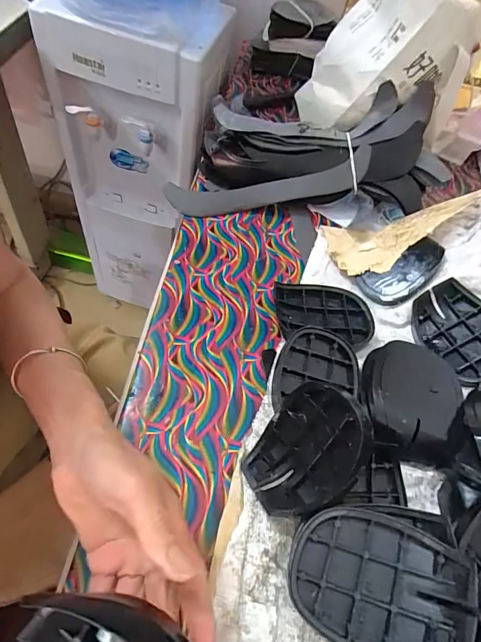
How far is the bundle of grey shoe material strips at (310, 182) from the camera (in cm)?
54.6
